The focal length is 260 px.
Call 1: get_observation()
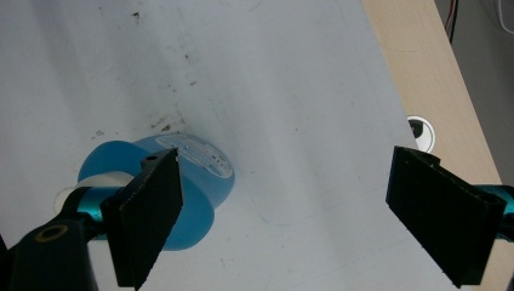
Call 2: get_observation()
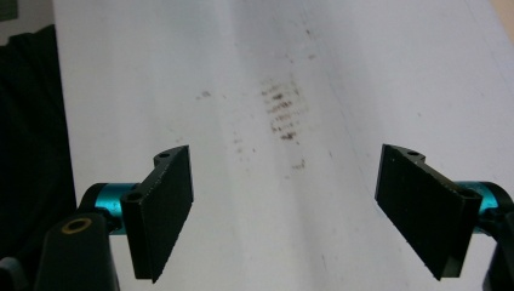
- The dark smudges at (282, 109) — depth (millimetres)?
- 288 millimetres
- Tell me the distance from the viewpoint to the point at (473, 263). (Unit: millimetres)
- 251 millimetres
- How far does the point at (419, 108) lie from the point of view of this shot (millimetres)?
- 281 millimetres
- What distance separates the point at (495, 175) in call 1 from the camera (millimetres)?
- 330 millimetres
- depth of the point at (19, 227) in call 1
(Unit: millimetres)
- 319 millimetres
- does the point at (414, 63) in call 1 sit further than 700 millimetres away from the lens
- No
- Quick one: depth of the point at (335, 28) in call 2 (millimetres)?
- 303 millimetres
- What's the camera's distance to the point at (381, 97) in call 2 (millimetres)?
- 285 millimetres
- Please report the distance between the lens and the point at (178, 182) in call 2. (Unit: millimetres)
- 90 millimetres
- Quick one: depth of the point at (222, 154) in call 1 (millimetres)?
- 307 millimetres
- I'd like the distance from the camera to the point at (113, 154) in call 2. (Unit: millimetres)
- 288 millimetres
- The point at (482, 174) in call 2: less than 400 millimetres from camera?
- Yes
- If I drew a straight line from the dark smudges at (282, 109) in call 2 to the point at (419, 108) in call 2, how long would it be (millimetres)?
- 148 millimetres
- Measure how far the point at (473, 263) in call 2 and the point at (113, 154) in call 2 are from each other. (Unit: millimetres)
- 381 millimetres
